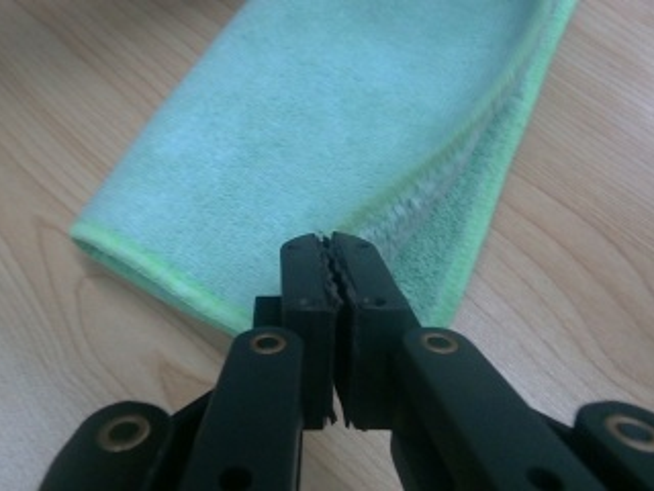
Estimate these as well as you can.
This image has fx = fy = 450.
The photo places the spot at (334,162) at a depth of 16 cm.
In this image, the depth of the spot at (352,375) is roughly 8 cm.
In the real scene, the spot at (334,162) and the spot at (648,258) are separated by 11 cm, point to point.
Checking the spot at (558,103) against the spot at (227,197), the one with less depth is the spot at (227,197).
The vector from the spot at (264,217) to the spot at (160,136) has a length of 5 cm.
